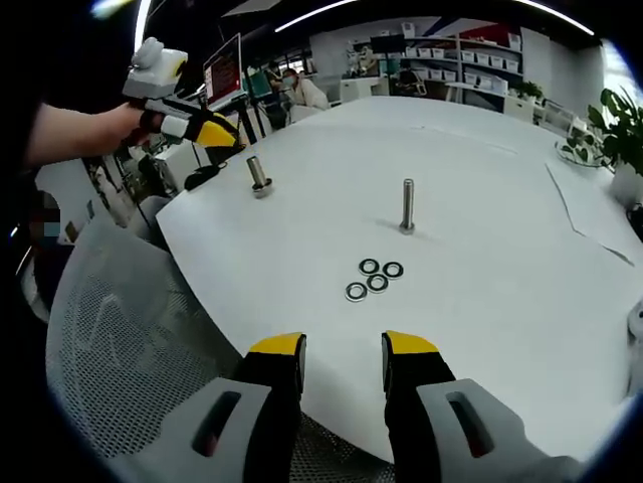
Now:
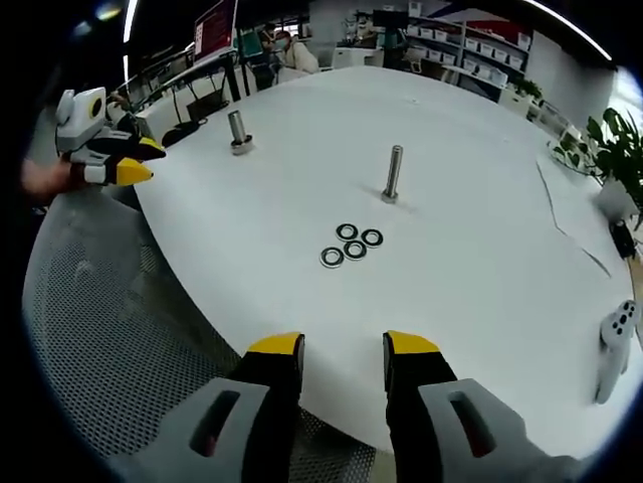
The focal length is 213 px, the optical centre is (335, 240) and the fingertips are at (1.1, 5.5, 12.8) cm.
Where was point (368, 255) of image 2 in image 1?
[390, 286]
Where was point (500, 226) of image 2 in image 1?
[517, 242]
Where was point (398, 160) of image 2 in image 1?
[410, 193]
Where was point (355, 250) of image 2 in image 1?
[377, 283]
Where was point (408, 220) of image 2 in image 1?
[427, 249]
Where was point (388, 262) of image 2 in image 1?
[410, 291]
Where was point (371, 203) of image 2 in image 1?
[389, 236]
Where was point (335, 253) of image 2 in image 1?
[359, 287]
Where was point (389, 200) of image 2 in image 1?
[406, 232]
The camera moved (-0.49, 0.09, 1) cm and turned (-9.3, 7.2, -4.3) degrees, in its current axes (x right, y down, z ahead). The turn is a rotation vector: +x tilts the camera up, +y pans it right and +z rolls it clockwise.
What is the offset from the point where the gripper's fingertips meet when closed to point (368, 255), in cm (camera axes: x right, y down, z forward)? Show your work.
Same point in image 1: (390, 286)
Lens distortion: small
With the camera's turn undone = (390, 286) rotated by (9.3, -7.2, 4.3) degrees = (359, 253)
Shift in x = 359 - 368 = -9 px, too small to triangulate
Estimated depth ≈ 17.8 cm
Right of the camera = (x - centre x) × depth / focal length = (368 - 335) × 17.8 / 213 = 2.8 cm
Down from the camera = (y - centre y) × depth / focal length = (255 - 240) × 17.8 / 213 = 1.3 cm
From the fingertips = (right, down, depth) - fingertips = (2.8, 1.3, 17.8) - (1.1, 5.5, 12.8) = (1.7, -4.2, 5.0) cm
If I closed now, would that point be between the fingertips? no
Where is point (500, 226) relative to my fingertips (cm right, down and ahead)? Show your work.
Same point in image 1: (517, 242)
Lens distortion: too large to triangulate
Estimated depth ≈ 19.1 cm
Right of the camera ≈ 19.2 cm
Down from the camera ≈ -1.6 cm
From the fingertips = (right, down, depth) - fingertips = (19.2, -1.6, 19.1) - (1.1, 5.5, 12.8) = (18.1, -7.1, 6.3) cm
If I closed now, would that point be between the fingertips? no
